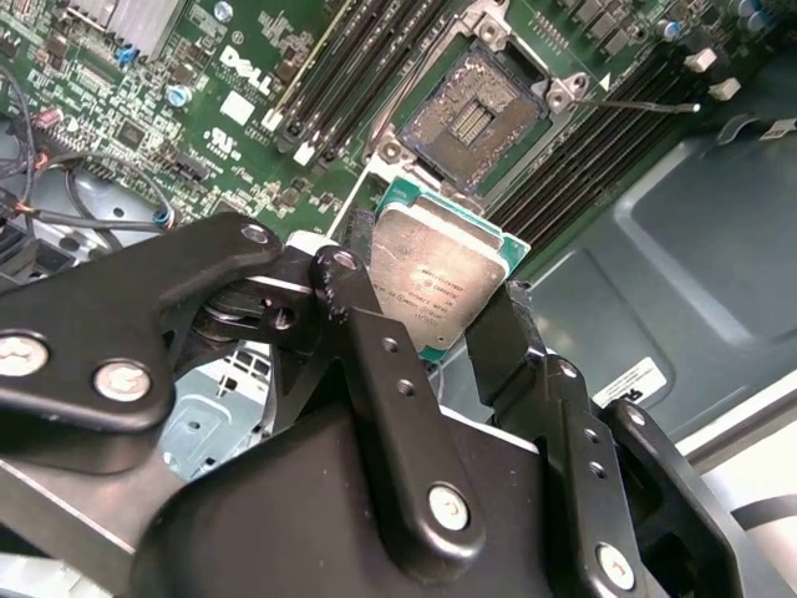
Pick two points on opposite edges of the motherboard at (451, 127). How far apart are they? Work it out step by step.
Actual size ≈ 33.0 cm
Opposite edges: (36, 127), (689, 127)
Size in the image = 689 − 36 = 653 px
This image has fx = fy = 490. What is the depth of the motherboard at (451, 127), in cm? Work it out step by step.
Depth = focal length × actual size ÷ size in the image = 490 × 33.0 ÷ 653 = 24.8 cm
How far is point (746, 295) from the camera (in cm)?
18.4
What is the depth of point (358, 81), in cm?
23.4
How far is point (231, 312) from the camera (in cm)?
10.5
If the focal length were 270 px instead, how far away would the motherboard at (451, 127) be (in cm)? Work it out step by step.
Depth = focal length × actual size ÷ size in the image = 270 × 33.0 ÷ 653 = 13.6 cm
